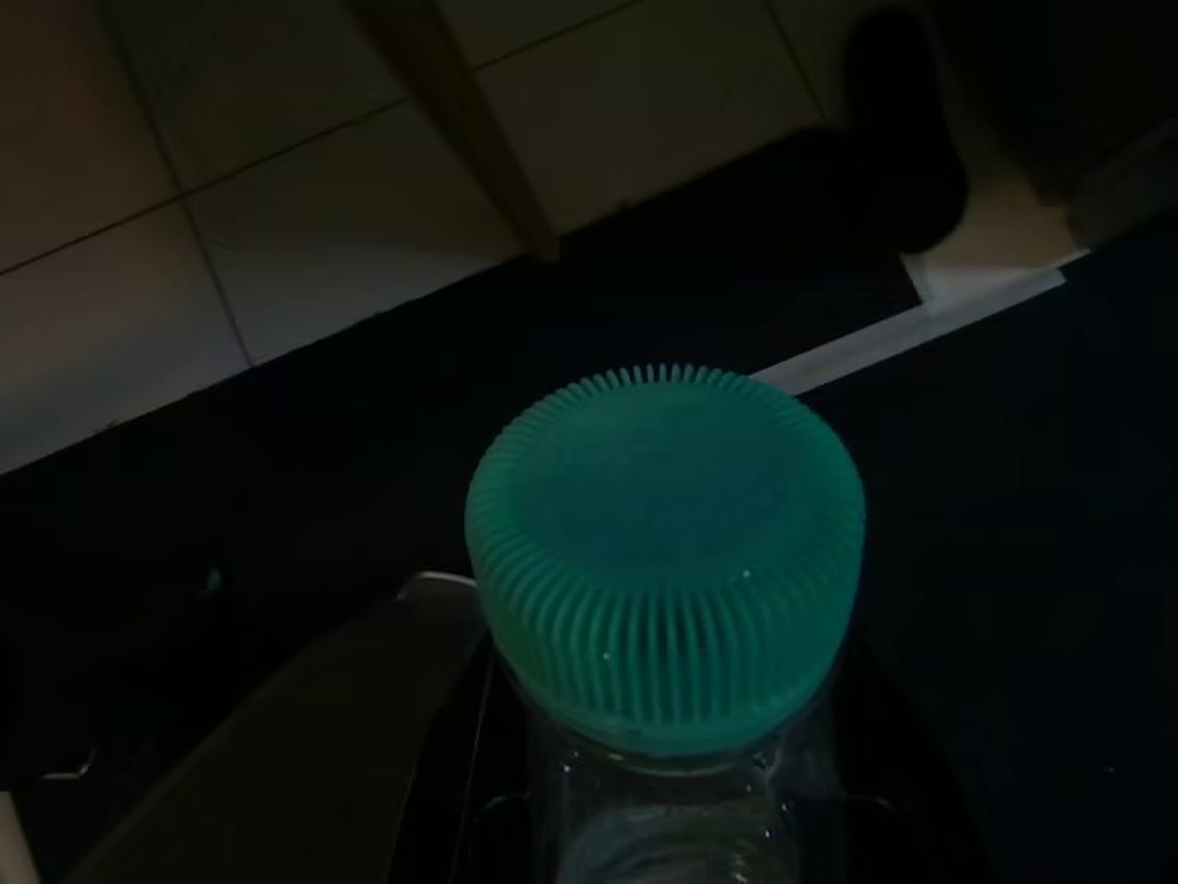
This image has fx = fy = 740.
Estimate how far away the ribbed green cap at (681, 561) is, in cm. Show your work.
Physical size ≈ 3.6 cm
Opposite edges: (473, 561), (858, 561)
Size in pixels = 858 - 473 = 385 px
Distance = focal length * physical size / size in pixels = 740 * 3.6 / 385 = 6.9 cm
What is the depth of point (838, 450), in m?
0.077
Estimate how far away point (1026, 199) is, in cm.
59.9
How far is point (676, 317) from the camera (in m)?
0.605
